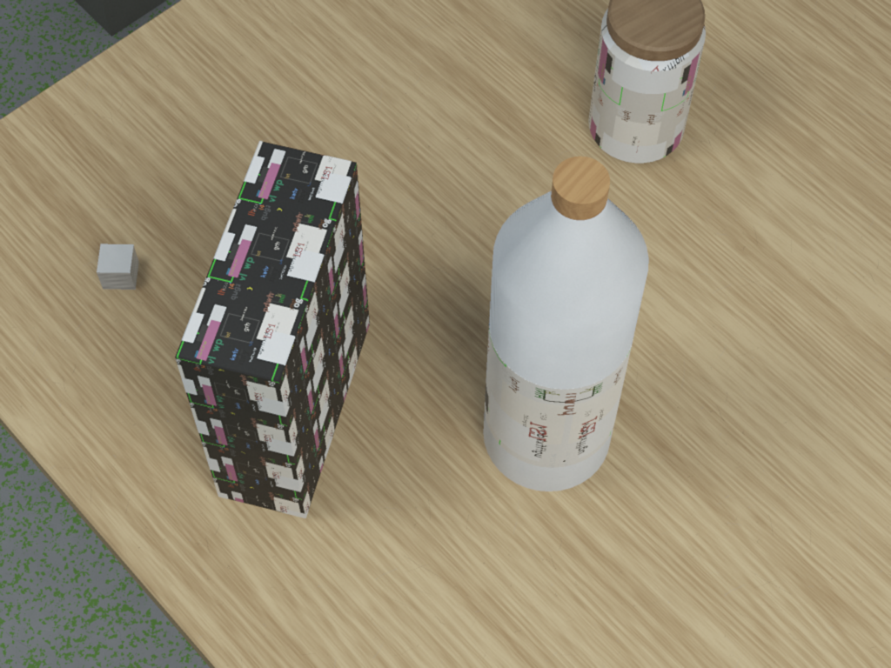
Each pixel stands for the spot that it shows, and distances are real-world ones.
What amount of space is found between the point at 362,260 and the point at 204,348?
0.18 m

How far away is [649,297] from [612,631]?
0.25 metres

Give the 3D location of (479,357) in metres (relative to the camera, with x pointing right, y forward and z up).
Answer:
(0.024, 1.140, -0.016)

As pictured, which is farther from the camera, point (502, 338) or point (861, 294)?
point (861, 294)

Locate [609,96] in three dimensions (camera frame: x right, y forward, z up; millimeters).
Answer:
(119, 1161, 172)

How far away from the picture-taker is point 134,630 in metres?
1.95

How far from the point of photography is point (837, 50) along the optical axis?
4.172ft

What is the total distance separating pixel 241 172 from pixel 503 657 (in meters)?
0.42

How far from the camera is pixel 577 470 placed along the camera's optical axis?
1.07m

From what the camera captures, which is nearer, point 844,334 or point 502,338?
point 502,338

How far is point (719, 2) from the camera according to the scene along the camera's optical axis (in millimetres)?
1295

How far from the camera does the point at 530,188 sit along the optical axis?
120.9 cm

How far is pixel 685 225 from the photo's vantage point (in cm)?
119.3

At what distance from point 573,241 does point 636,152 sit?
36.2 cm

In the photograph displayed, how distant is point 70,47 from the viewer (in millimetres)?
2380

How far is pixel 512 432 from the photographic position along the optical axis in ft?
3.38

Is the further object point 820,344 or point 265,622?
point 820,344
